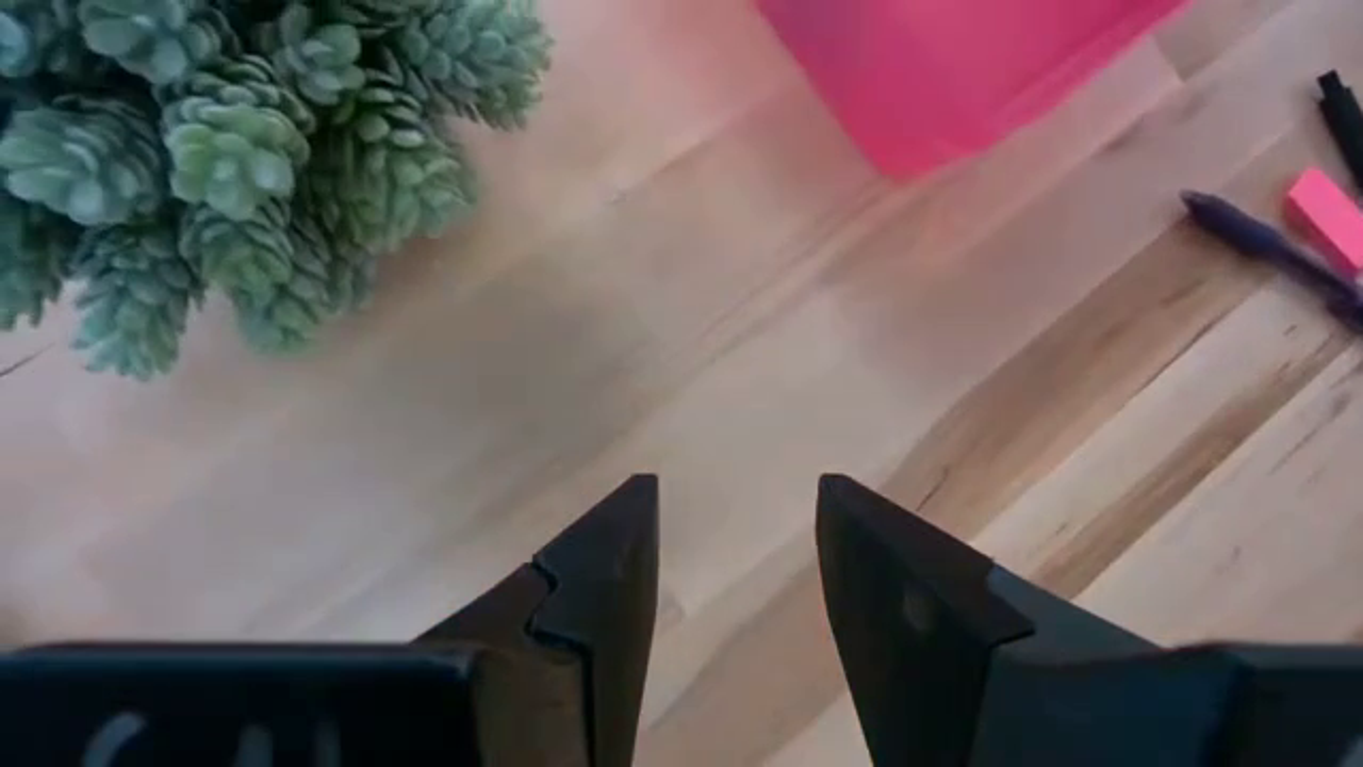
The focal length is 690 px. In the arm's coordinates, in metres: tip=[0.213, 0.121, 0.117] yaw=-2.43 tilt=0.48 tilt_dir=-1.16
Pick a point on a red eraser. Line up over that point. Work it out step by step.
Red eraser: at (1323, 211)
Going straight down, the gripper lands at: (658, 486)
Error right in the picture ~ 0.283 m
Error up in the picture ~ 0.112 m
Picture right, in the arm's axes = (cos(yaw), sin(yaw)) = (cos(-2.43), sin(-2.43)) = (-0.757, -0.653)
Picture up, in the arm's axes = (-sin(yaw), cos(yaw)) = (0.653, -0.757)
Move = error right * picture right + error up * picture up = 0.283 * (-0.757, -0.653) + 0.112 * (0.653, -0.757) = (-0.141, -0.270) m
New position = tip + move = (0.213, 0.121) + (-0.141, -0.270) = (0.072, -0.149) m
Distance to move = sqrt((-0.141)**2 + (-0.270)**2) = 0.305 m
Already lined up (within 0.02 m)? 0.305 >= 0.02, so no
